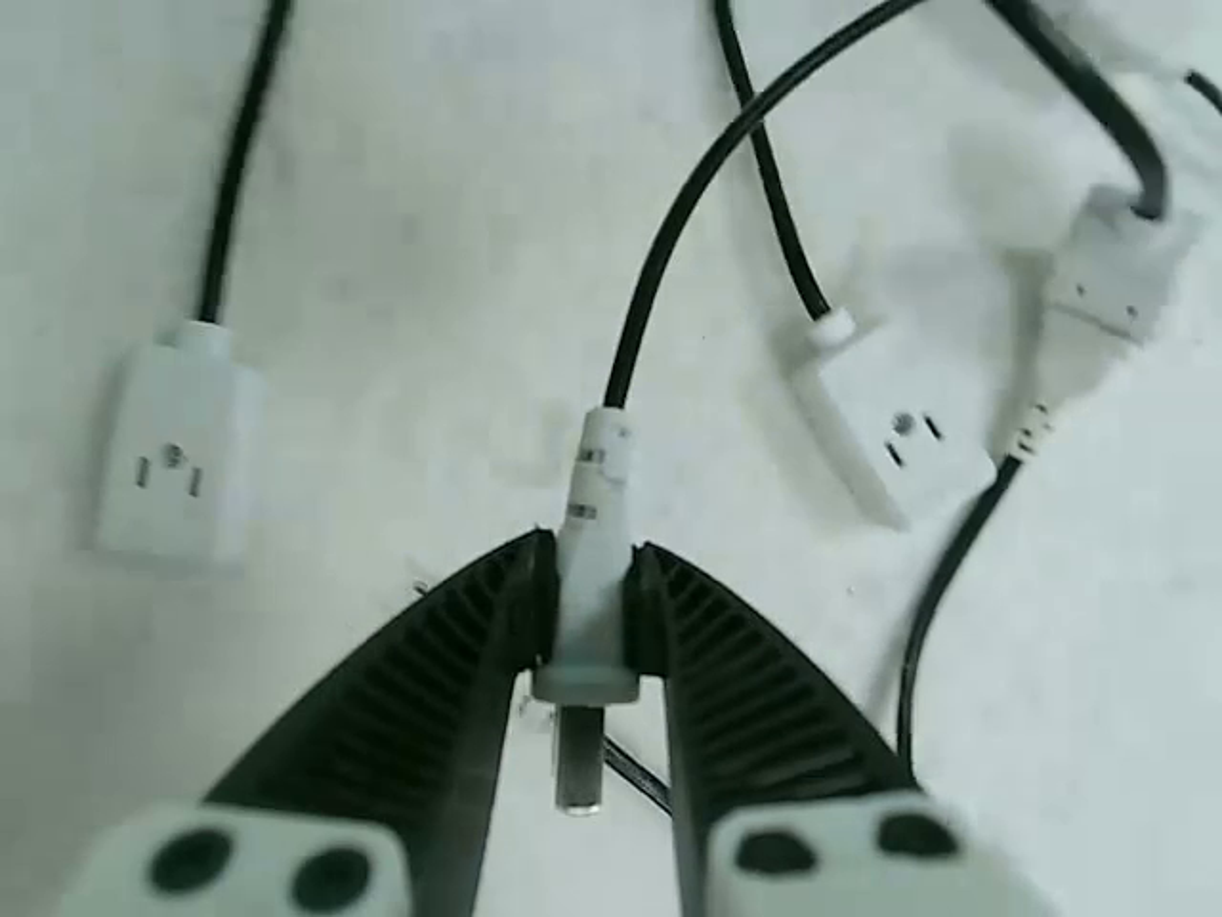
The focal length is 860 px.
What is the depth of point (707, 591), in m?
0.12
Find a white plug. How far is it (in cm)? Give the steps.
Position in the image: (176, 486)
Edge pixels: (166, 559), (203, 323)
Apparent size = sqrt((203 - 166)^2 + (559 - 323)^2) = 239 px
Real size: about 5.8 cm
Distance = focal length * real size / apparent size = 860 * 5.8 / 239 = 20.9 cm
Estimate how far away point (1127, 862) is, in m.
0.23
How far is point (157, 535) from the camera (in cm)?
20.8
